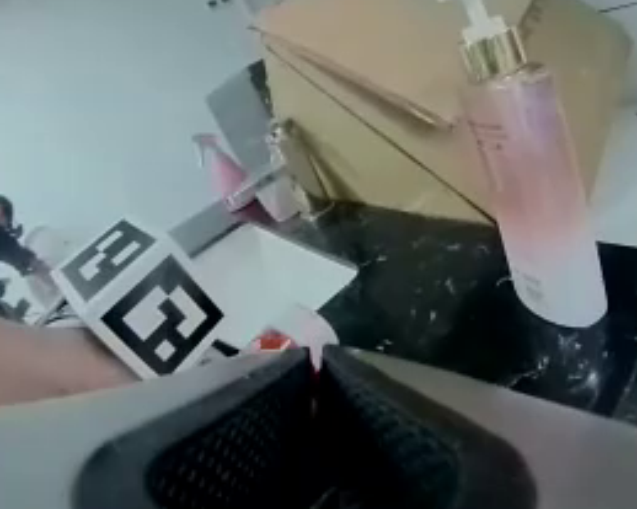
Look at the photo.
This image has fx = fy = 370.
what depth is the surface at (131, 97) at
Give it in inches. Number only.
86.5
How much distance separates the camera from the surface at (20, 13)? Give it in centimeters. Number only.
168.6
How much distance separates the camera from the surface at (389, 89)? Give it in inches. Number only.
12.7
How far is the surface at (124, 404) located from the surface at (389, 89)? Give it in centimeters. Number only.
33.1
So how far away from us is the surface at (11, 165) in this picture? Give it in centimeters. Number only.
196.1
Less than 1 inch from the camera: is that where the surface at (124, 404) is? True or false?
false
